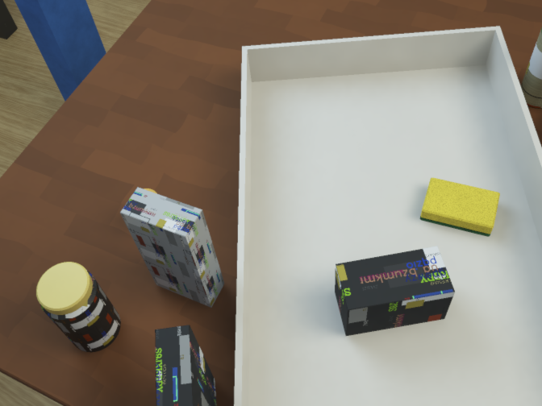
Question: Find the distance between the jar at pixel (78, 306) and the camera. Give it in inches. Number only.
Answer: 26.8

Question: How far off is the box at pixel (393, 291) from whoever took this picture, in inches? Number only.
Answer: 27.9

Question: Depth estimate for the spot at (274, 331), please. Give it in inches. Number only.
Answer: 30.4

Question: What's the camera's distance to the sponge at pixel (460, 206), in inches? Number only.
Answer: 32.6

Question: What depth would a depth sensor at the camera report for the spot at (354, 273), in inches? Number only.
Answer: 28.5

